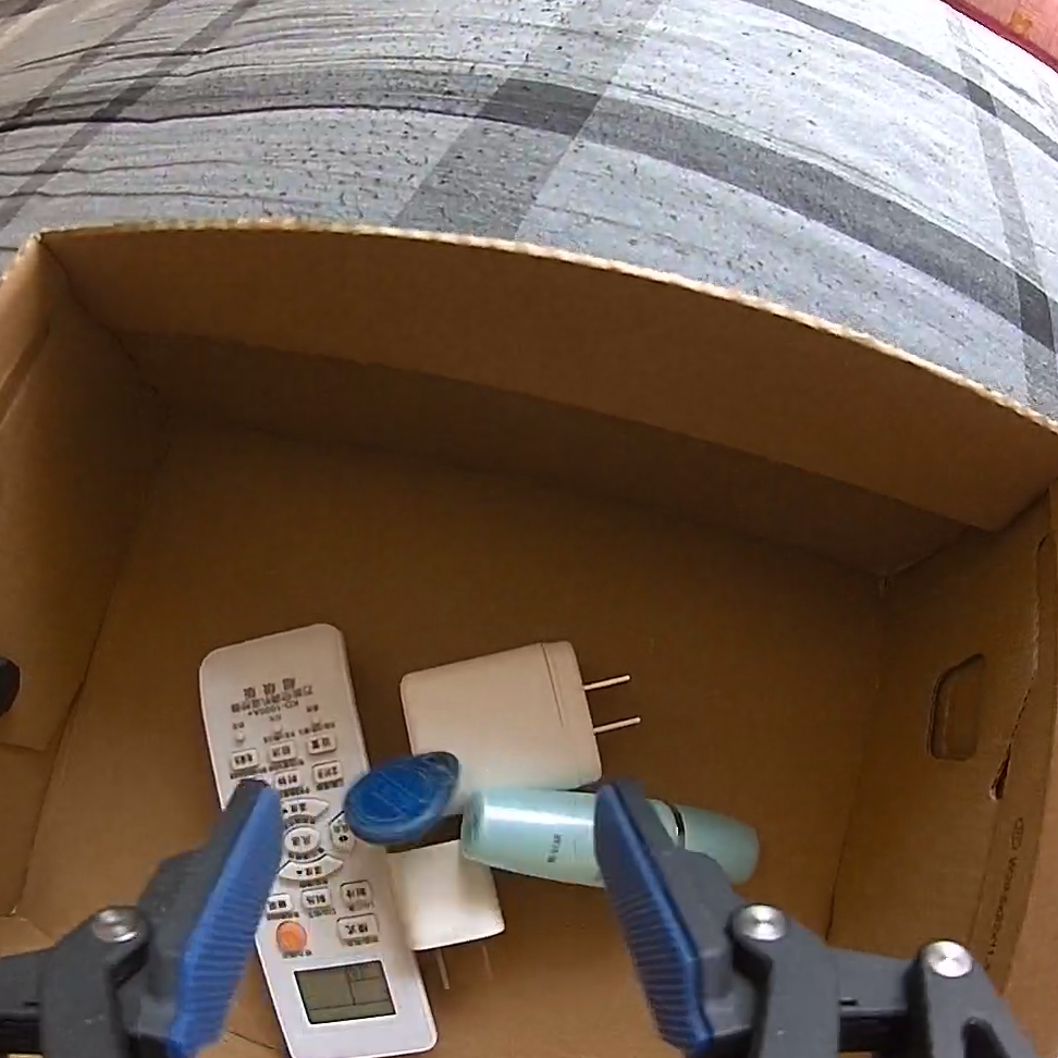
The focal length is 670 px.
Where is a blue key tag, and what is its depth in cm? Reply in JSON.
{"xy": [398, 796], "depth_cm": 16.8}
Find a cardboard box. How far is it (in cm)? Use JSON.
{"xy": [997, 780], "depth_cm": 12.2}
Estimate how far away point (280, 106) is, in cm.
31.0
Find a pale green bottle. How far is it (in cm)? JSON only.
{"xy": [564, 835], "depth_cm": 16.3}
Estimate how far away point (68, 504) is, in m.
0.199
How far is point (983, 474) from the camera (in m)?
0.124
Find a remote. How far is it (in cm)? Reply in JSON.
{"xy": [306, 823], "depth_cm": 18.5}
